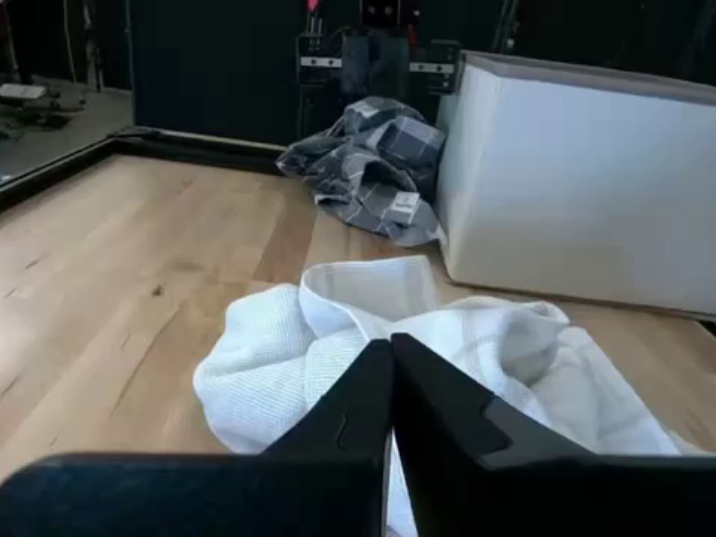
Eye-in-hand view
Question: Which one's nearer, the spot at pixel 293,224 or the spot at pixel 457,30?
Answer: spot at pixel 293,224

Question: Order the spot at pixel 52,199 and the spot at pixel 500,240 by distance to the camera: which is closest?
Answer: spot at pixel 500,240

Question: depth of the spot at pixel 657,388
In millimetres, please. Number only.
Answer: 371

